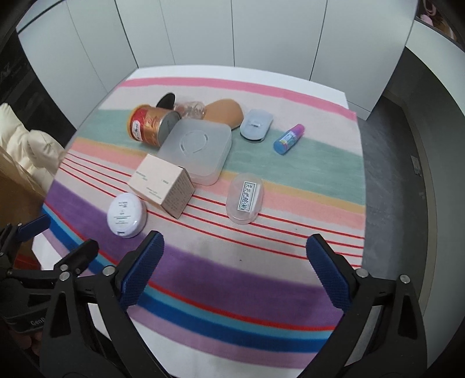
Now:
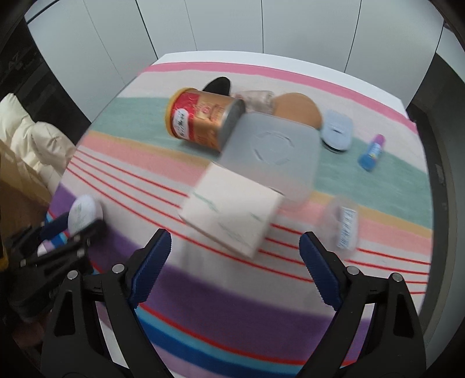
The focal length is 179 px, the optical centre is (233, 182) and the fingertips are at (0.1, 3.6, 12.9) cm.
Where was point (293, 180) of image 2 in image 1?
[204, 163]
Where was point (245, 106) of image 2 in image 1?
[181, 114]
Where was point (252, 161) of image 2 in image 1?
[177, 152]
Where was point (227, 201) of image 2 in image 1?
[151, 173]
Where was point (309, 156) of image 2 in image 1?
[219, 145]
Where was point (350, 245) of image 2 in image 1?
[252, 210]
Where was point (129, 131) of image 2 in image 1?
[105, 137]
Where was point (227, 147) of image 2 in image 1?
[163, 144]
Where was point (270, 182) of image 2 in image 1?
[185, 165]
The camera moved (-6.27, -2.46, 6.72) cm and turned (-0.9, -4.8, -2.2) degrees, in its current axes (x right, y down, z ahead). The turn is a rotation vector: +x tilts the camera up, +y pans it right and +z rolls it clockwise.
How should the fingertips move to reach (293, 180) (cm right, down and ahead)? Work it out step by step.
Match in image 1: (204, 163)
Lens distortion: small
Without the rotation = (204, 163) rotated by (0.9, 4.8, 2.2) degrees = (220, 160)
Shift in x = 220 - 293 = -73 px
Pixels from centre = 220 - 233 = -13 px
Depth = (focal length * move right - pixels from centre * move ahead) / shift = (179 * (-6.27) - (-13) * 6.72) / (-73) = (-1122.33 - (-87.36)) / (-73) = -1034.97 / (-73) = 14.2 cm
Right of the camera: about 5.0 cm
Down from the camera: about -0.2 cm
From the fingertips = (right, down, depth) - fingertips = (5.0, -0.2, 14.2) - (0.1, 3.6, 12.9) = (4.9, -3.8, 1.3) cm
Between the fingers? no
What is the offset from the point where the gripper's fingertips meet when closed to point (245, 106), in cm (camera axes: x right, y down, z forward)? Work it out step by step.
Match in image 1: (181, 114)
Lens distortion: too large to triangulate
Estimated depth: about 16.2 cm
Right of the camera: about 1.2 cm
Down from the camera: about -7.4 cm
From the fingertips = (right, down, depth) - fingertips = (1.2, -7.4, 16.2) - (0.1, 3.6, 12.9) = (1.1, -11.0, 3.3) cm
Between the fingers? no
